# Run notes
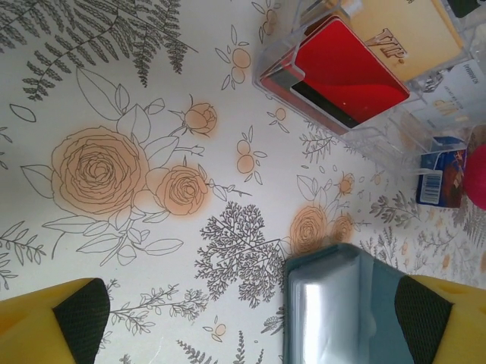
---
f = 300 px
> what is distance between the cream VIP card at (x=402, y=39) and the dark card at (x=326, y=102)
53 millimetres
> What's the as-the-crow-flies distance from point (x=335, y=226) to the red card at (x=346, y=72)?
122 millimetres
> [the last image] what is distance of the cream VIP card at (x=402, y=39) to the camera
166 millimetres
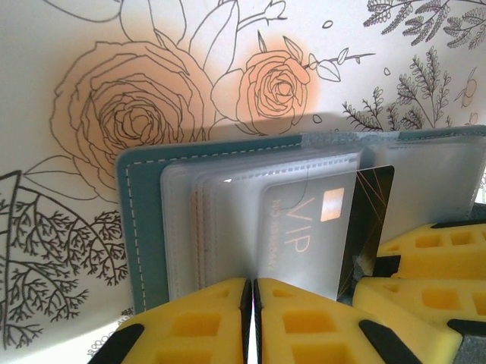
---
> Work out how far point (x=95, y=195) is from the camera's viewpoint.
75 millimetres
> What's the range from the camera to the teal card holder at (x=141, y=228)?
80 millimetres
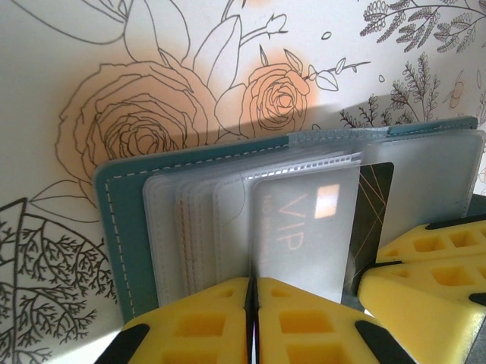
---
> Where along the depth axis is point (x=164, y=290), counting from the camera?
84 millimetres
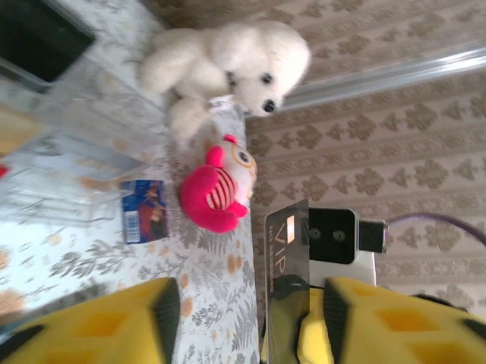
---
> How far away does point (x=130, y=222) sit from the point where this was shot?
337 millimetres
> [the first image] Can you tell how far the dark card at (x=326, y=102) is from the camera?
190 millimetres
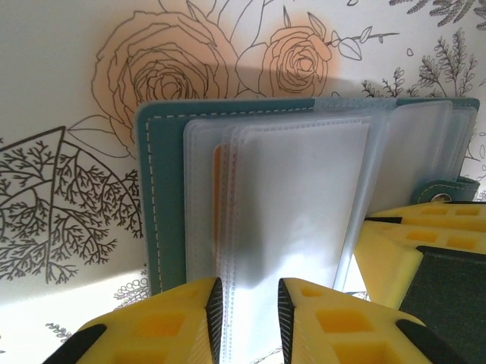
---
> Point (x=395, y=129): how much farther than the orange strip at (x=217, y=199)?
32 millimetres
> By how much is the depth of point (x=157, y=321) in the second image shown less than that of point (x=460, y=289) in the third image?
28 millimetres
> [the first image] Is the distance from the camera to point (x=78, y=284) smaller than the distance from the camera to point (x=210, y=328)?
yes
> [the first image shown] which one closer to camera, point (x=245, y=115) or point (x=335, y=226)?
point (x=245, y=115)
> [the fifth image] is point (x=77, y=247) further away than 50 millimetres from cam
yes
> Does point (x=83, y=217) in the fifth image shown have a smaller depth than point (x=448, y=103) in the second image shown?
yes
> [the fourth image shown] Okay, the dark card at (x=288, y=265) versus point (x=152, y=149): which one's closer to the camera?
the dark card at (x=288, y=265)
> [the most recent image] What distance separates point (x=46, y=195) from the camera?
78 millimetres
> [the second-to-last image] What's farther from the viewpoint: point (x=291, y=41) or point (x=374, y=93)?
point (x=374, y=93)
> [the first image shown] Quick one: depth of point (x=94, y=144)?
129 millimetres
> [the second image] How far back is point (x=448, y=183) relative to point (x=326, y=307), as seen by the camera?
57 millimetres
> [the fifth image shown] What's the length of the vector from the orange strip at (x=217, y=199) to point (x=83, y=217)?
39 millimetres
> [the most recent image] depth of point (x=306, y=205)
100 millimetres
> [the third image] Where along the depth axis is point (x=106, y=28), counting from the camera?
62 millimetres
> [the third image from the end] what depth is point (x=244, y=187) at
79 millimetres
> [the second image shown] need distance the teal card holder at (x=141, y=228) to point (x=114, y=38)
47 millimetres
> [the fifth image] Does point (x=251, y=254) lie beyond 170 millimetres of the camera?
no
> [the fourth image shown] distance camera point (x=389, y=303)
70 millimetres
